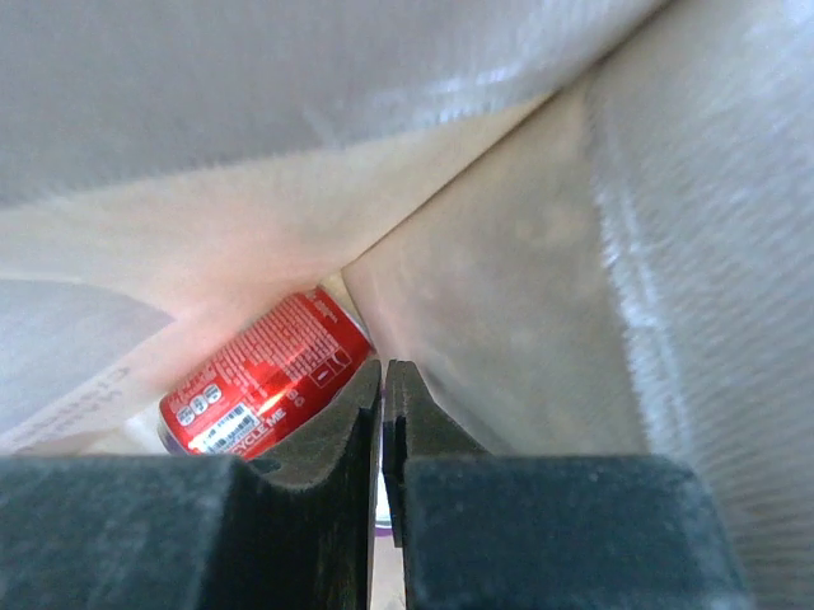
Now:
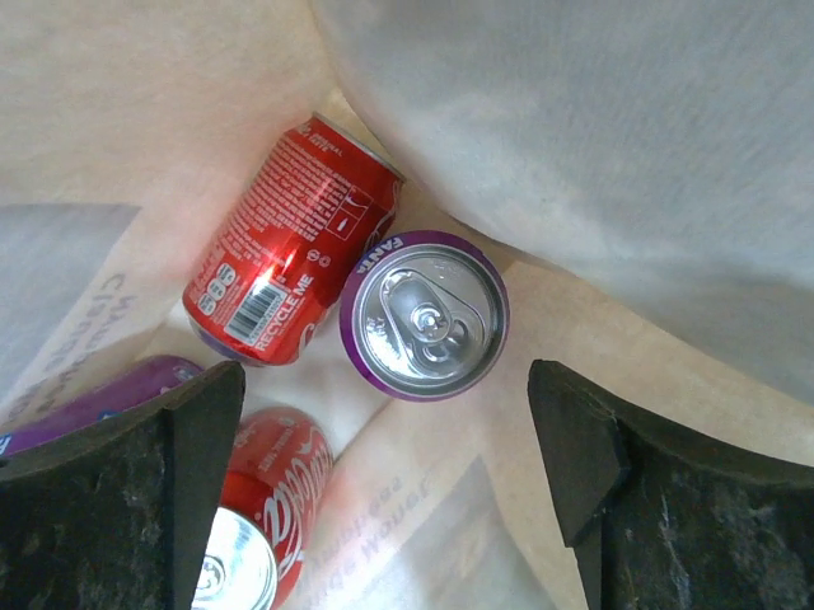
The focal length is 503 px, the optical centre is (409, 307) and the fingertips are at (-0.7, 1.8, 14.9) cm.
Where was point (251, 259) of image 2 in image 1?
[239, 386]
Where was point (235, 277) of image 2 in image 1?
[220, 398]
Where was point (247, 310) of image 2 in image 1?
[221, 429]
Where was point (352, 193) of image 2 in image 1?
[337, 352]
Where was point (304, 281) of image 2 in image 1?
[278, 414]
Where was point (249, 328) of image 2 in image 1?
[217, 445]
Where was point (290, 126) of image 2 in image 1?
[298, 289]
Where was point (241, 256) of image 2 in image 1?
[230, 381]
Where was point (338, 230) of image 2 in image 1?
[318, 379]
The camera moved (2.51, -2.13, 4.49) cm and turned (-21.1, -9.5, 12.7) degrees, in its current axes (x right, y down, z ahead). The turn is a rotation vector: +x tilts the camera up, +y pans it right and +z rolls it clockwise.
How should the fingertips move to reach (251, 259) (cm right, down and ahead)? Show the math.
In image 1: (239, 386)
Lens distortion: small
With the camera's turn undone = (239, 386) rotated by (21.1, 9.5, -12.7) degrees = (328, 226)
Parallax in x = 328 − 251 = 77 px
Pixels from centre = 328 − 409 = -81 px
Depth = (focal length × move right − pixels from centre × move ahead) ÷ parallax = (503 × 2.51 − (-81) × 4.49) ÷ 77 = (1262.53 − (-363.69)) ÷ 77 = 1626.22 ÷ 77 = 21.1 cm
Right of the camera = (x − centre x) × depth ÷ focal length = (251 − 409) × 21.1 ÷ 503 = -6.6 cm
Down from the camera = (y − centre y) × depth ÷ focal length = (259 − 307) × 21.1 ÷ 503 = -2.0 cm
From the fingertips = (right, down, depth) − fingertips = (-6.6, -2.0, 21.1) − (-0.7, 1.8, 14.9) = (-5.9, -3.8, 6.2) cm
Between the fingers? no
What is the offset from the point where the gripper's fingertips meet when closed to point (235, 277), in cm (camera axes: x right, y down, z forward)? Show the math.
In image 1: (220, 398)
Lens distortion: small
With the camera's turn undone = (220, 398) rotated by (21.1, 9.5, -12.7) degrees = (315, 240)
Parallax in x = 315 − 235 = 80 px
Pixels from centre = 315 − 409 = -94 px
Depth = (focal length × move right − pixels from centre × move ahead) ÷ parallax = (503 × 2.51 − (-94) × 4.49) ÷ 80 = (1262.53 − (-422.06)) ÷ 80 = 1684.59 ÷ 80 = 21.1 cm
Right of the camera = (x − centre x) × depth ÷ focal length = (235 − 409) × 21.1 ÷ 503 = -7.3 cm
Down from the camera = (y − centre y) × depth ÷ focal length = (277 − 307) × 21.1 ÷ 503 = -1.3 cm
From the fingertips = (right, down, depth) − fingertips = (-7.3, -1.3, 21.1) − (-0.7, 1.8, 14.9) = (-6.6, -3.1, 6.2) cm
Between the fingers? no
